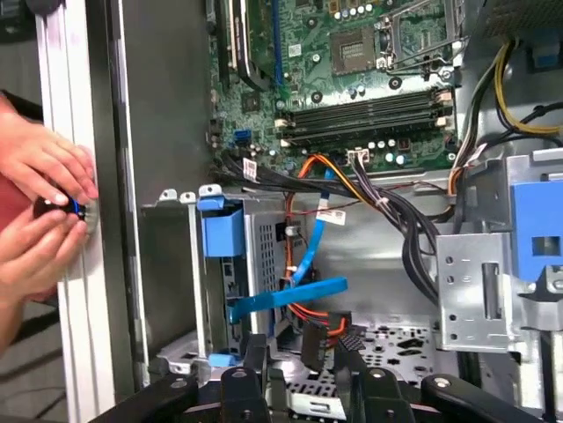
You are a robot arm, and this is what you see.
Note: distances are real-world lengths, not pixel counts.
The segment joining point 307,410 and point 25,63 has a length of 79.5 inches.
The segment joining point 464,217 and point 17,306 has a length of 23.3 inches.
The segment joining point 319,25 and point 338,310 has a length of 11.5 inches.
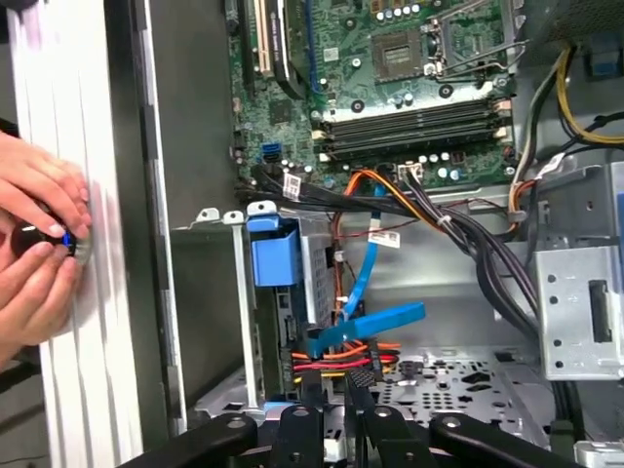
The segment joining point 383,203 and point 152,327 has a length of 7.0 inches.
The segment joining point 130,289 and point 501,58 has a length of 12.6 inches.
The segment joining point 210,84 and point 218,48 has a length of 2.1 inches.
